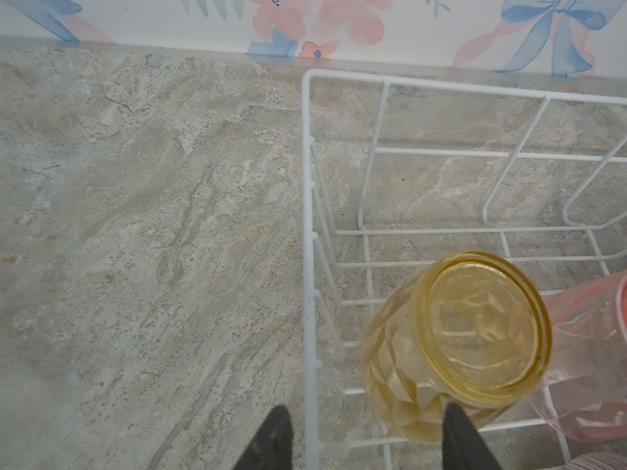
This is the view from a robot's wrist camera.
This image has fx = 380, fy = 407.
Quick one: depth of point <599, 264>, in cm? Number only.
30.2
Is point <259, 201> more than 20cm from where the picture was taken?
yes
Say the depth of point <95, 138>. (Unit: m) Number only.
0.328
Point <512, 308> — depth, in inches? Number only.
6.4
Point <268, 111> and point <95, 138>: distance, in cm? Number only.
13.8
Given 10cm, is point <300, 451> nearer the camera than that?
no
